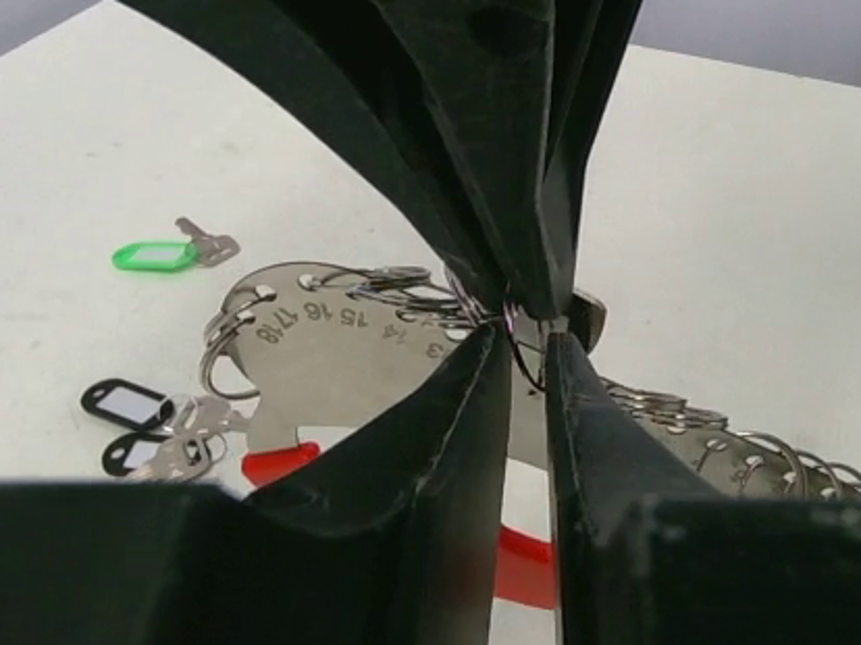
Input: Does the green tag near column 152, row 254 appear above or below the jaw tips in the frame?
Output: The green tag near column 152, row 254 appears above the jaw tips in the frame.
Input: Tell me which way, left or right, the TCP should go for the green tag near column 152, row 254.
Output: Going by the photo, left.
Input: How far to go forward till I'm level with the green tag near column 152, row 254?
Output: About 20.5 cm.
